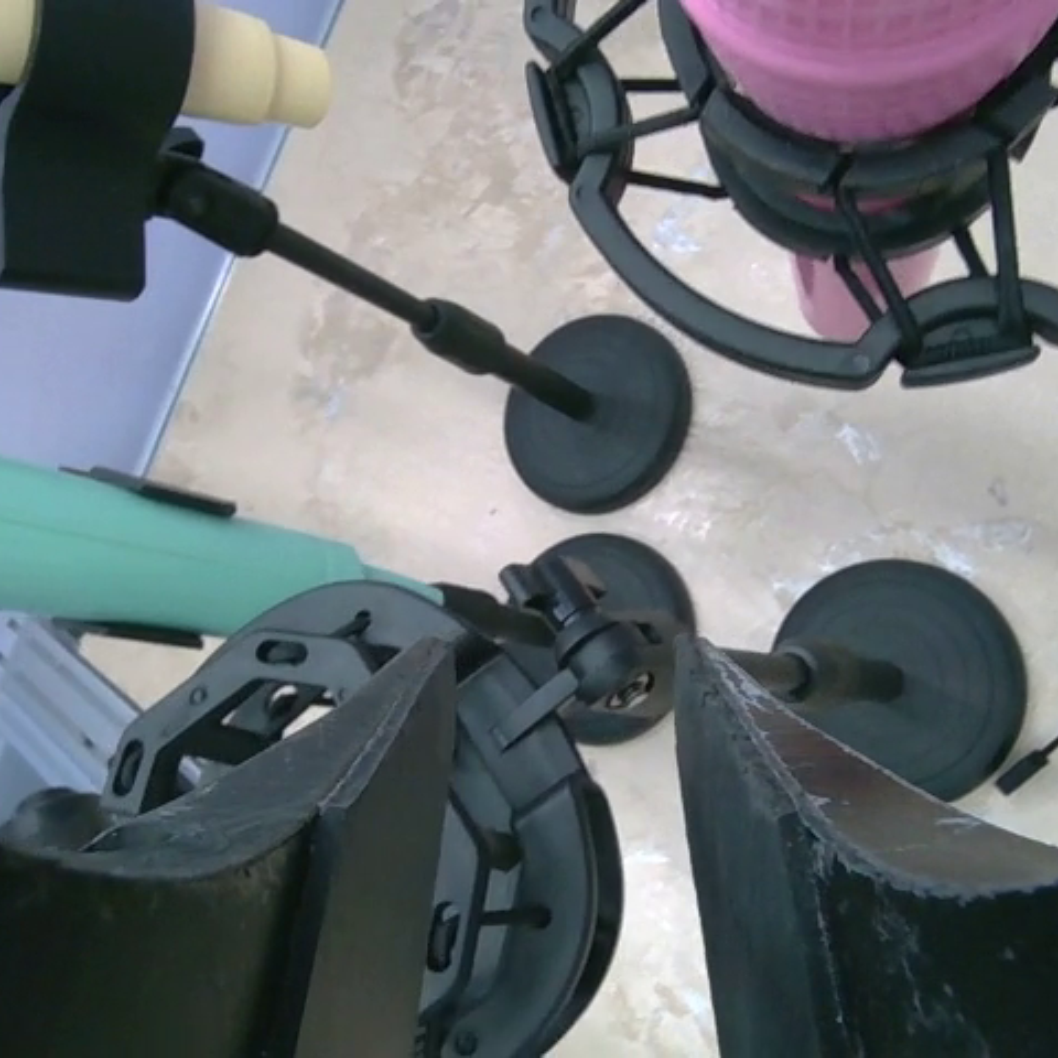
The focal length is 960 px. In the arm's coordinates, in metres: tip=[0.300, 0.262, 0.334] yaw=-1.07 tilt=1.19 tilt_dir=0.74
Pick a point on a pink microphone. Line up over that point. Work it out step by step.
Pink microphone: pixel (862, 71)
Going straight down, the gripper lands at: (942, 796)
Gap right in the picture ≈ 0.065 m (measured parallel to the ground, though from here the point appears left of the landing spot)
Gap up in the picture ≈ 0.052 m
Picture right, in the arm's axes = (cos(yaw), sin(yaw)) = (cos(-1.07), sin(-1.07)) = (0.480, -0.877)
Picture up, in the arm's axes = (-sin(yaw), cos(yaw)) = (0.877, 0.480)
Move = gap right × picture right + gap up × picture up = 0.065 × (0.480, -0.877) + 0.052 × (0.877, 0.480) = (0.077, -0.032) m
New position = tip + move = (0.300, 0.262) + (0.077, -0.032) = (0.377, 0.230) m
Length of the move = √(0.077² + (-0.032)²) = 0.083 m
Lined up already (within 0.02 m)? 0.083 ≥ 0.02, so no
